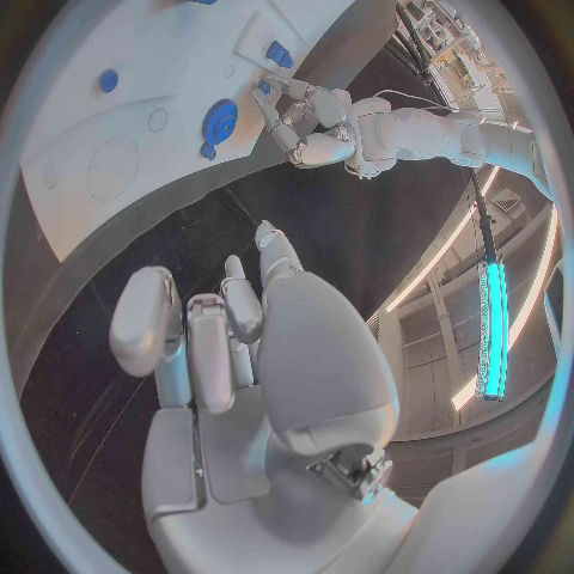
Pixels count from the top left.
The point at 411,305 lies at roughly 2.147 m from the camera.
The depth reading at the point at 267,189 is 0.818 m.
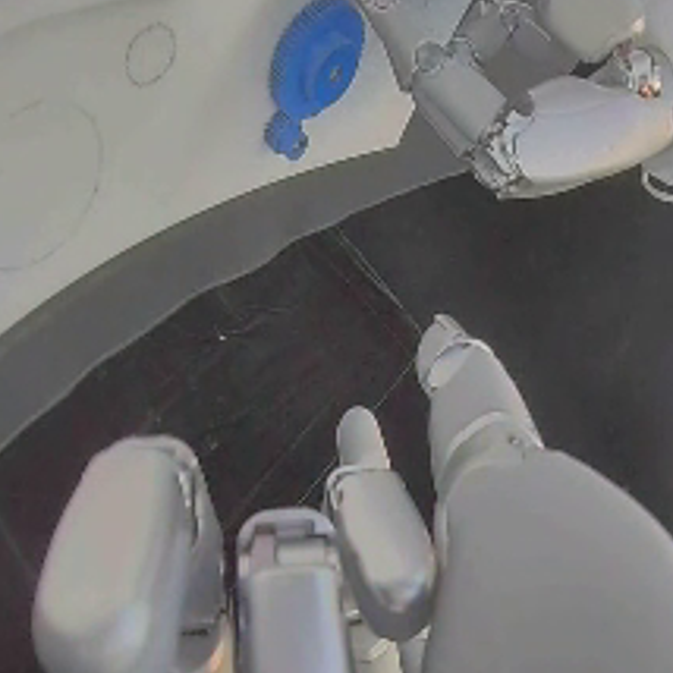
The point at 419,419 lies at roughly 0.892 m from the camera.
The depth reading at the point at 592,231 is 0.720 m.
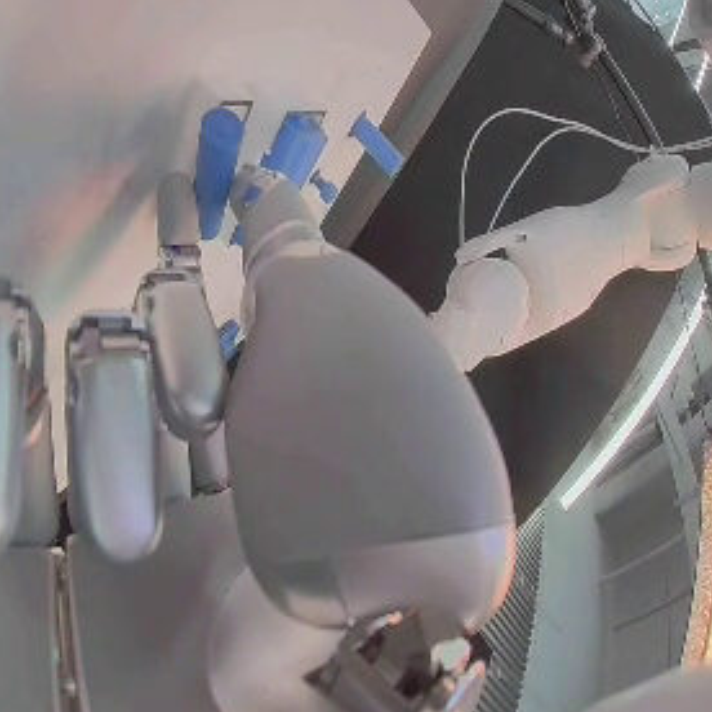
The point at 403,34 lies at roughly 0.219 m from the camera.
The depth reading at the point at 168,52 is 0.075 m.
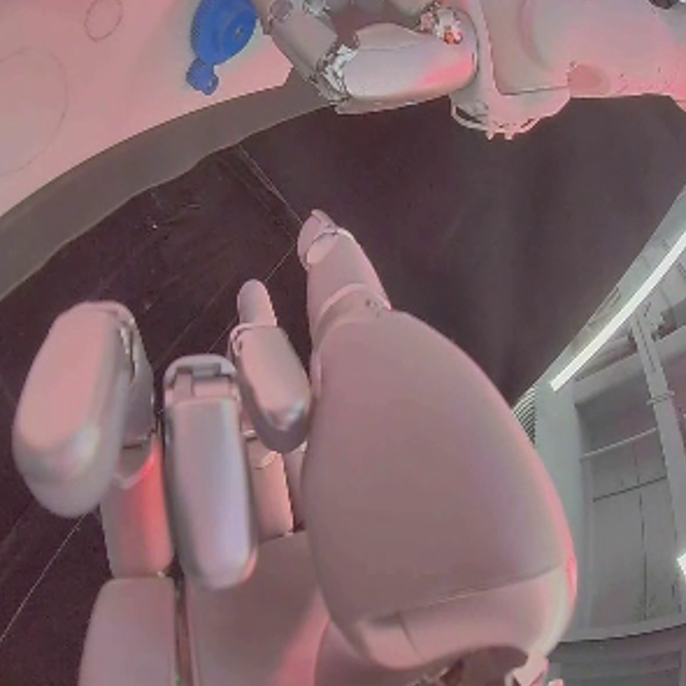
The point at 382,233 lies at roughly 0.897 m from the camera.
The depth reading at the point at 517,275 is 0.860 m.
